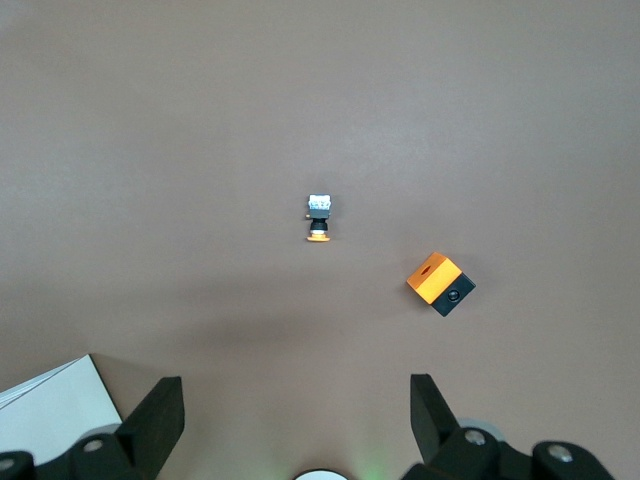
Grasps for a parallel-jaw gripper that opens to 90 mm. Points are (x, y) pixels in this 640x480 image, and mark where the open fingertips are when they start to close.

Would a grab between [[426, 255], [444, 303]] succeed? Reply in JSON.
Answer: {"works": false, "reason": "finger_hits_object"}

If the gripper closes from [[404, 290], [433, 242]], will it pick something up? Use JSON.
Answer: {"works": false, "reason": "slips"}

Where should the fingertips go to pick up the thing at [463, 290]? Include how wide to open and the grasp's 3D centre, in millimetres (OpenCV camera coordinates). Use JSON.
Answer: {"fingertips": [[422, 303], [458, 264]], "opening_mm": 85, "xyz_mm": [190, 68, 622]}

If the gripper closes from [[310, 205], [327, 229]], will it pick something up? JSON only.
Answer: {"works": false, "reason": "finger_hits_object"}

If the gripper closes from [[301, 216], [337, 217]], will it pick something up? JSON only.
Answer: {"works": true}

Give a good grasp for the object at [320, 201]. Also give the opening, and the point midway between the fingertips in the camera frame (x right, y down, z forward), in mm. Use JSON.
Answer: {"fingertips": [[304, 216], [334, 218]], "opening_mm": 50, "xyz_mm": [-5, -40, 651]}

